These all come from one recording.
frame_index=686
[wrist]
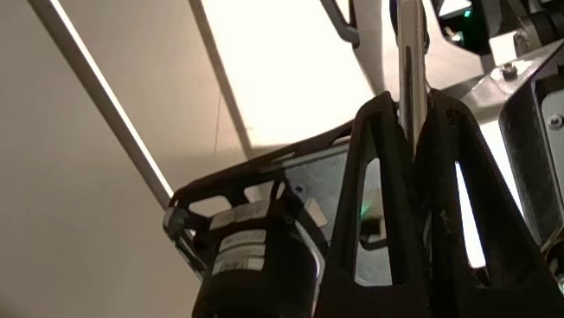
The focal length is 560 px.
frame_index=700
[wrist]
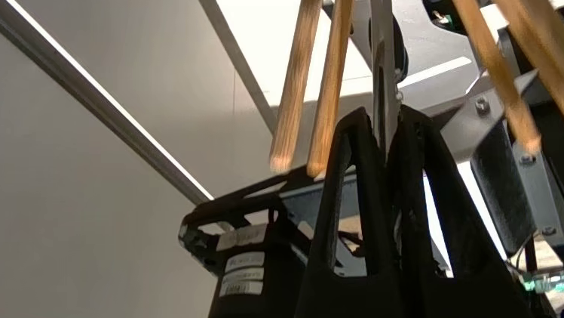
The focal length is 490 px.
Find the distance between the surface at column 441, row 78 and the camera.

The surface at column 441, row 78 sits about 0.689 m away.

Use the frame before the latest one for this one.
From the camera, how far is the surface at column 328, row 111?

1.300 m, roughly.

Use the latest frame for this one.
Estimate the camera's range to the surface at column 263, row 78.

That's 1.215 m.

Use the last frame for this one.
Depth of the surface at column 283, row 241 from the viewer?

About 0.418 m from the camera.

